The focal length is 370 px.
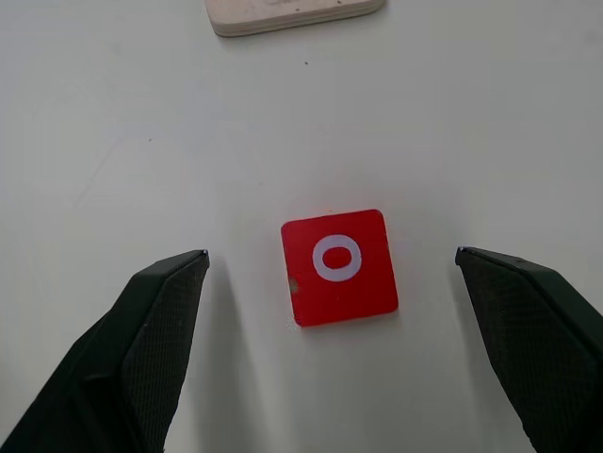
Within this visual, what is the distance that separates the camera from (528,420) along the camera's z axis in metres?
0.07

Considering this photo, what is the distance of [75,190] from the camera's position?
12.2cm

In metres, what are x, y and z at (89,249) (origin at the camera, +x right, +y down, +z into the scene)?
(-0.066, 0.008, 0.119)

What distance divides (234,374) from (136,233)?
0.176 feet

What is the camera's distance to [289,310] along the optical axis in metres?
0.11

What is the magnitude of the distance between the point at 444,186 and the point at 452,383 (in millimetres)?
60

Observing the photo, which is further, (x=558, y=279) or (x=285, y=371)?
(x=285, y=371)

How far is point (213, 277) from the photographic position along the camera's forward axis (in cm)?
11.4

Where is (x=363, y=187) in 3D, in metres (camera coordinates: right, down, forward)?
(0.022, -0.012, 0.120)

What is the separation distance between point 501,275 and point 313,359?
5.7cm

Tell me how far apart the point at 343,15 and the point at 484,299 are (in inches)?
4.15

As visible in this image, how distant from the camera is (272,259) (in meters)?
0.11

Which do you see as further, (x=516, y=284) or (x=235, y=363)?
(x=235, y=363)

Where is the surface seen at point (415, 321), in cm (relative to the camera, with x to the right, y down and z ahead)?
(3.6, 2.9, 11.1)

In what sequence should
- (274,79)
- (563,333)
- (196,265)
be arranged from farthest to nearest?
(274,79) → (196,265) → (563,333)

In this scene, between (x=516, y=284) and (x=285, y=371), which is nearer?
(x=516, y=284)

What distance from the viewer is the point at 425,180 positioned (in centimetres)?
12.1

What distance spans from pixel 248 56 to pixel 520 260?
106 mm

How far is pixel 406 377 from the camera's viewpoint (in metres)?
0.11

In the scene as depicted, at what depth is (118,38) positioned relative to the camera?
0.429ft

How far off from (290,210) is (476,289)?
0.187 ft

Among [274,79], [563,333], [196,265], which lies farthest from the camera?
[274,79]

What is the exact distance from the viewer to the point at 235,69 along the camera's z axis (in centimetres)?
12.9
